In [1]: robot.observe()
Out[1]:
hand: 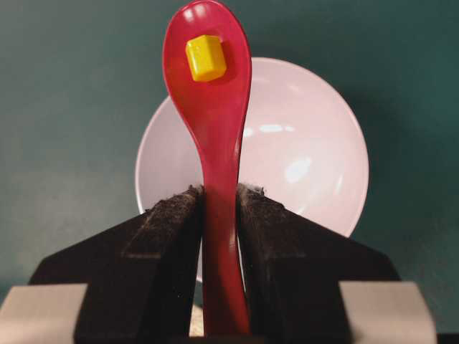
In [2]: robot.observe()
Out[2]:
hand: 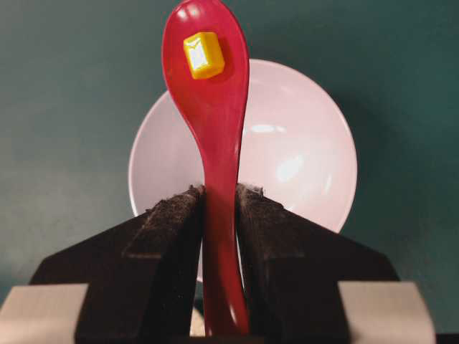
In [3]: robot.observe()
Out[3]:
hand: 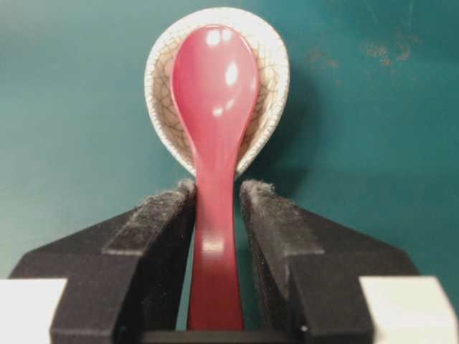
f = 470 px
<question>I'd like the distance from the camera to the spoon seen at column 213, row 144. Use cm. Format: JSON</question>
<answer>{"result_cm": 18.6}</answer>
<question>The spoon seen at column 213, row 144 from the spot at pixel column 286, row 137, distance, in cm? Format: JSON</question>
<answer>{"result_cm": 4.6}</answer>
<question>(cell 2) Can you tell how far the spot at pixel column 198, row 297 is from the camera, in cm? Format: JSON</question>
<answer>{"result_cm": 35.6}</answer>
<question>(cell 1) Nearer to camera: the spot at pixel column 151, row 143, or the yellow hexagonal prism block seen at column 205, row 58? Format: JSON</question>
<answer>{"result": "yellow hexagonal prism block seen at column 205, row 58"}</answer>
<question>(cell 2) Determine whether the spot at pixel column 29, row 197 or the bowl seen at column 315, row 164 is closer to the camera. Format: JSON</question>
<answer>{"result": "bowl seen at column 315, row 164"}</answer>
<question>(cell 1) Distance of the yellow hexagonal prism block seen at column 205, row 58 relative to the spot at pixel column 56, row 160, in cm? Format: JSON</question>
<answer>{"result_cm": 28.2}</answer>
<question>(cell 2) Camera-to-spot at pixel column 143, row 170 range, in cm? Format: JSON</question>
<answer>{"result_cm": 32.1}</answer>
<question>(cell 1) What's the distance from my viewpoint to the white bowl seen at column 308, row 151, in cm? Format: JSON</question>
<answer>{"result_cm": 33.8}</answer>
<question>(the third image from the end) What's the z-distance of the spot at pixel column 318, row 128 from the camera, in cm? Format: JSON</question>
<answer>{"result_cm": 32.4}</answer>
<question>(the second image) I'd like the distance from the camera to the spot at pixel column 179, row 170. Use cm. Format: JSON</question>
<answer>{"result_cm": 34.6}</answer>
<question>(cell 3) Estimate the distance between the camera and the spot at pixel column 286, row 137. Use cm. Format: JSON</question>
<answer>{"result_cm": 21.7}</answer>
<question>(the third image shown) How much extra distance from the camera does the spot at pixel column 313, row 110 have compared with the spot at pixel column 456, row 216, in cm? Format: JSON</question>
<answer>{"result_cm": 3.3}</answer>
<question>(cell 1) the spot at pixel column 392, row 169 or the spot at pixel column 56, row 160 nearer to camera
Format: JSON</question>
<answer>{"result": "spot at pixel column 392, row 169"}</answer>
